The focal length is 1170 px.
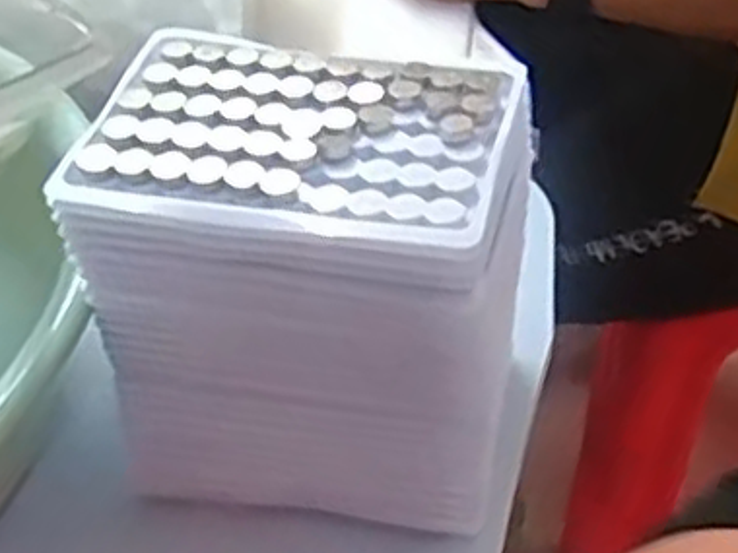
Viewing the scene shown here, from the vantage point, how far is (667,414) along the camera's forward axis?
949mm

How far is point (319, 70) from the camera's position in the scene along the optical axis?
1.271 ft

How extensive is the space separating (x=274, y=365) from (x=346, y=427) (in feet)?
0.113

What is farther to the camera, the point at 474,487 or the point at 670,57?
the point at 670,57

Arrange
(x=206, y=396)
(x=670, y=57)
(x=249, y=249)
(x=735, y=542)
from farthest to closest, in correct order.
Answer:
(x=670, y=57), (x=206, y=396), (x=249, y=249), (x=735, y=542)

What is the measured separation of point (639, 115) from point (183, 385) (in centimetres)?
48.8

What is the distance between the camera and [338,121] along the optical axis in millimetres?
366

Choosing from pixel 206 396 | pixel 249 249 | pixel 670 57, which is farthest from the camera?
pixel 670 57

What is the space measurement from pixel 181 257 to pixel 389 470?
0.106m

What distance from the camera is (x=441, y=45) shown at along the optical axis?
786 millimetres

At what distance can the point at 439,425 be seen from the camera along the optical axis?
0.381 metres

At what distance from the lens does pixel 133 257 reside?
0.361 m

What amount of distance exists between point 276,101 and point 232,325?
2.84 inches

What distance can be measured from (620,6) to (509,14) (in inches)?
3.35

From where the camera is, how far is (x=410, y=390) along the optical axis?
37.4 cm

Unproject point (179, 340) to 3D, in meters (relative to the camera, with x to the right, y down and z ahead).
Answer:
(-0.061, 0.021, 0.383)

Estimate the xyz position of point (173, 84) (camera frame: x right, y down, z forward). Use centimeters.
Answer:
(-6.3, -6.2, 38.6)

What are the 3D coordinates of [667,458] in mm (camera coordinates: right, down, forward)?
(244, 150, 941)

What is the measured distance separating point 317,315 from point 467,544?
11.4 centimetres

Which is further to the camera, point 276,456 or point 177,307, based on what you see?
point 276,456

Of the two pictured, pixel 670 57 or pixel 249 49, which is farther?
pixel 670 57

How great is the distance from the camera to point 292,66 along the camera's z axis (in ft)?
1.279

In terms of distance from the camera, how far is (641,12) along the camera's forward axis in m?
0.701
